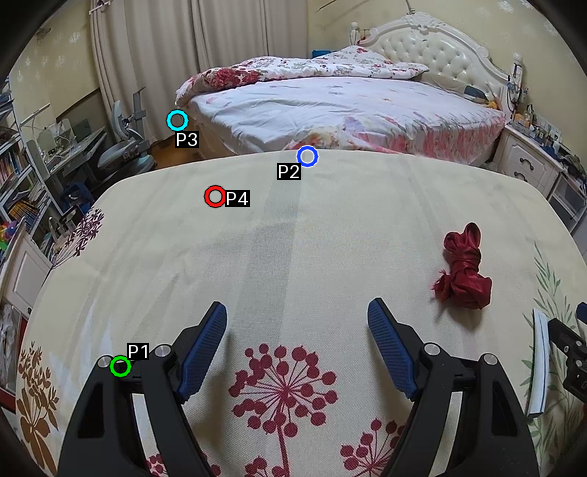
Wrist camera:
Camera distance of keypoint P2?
248 millimetres.
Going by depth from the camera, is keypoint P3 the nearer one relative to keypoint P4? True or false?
False.
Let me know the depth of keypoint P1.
59 millimetres.
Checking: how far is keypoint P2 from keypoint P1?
256 millimetres.
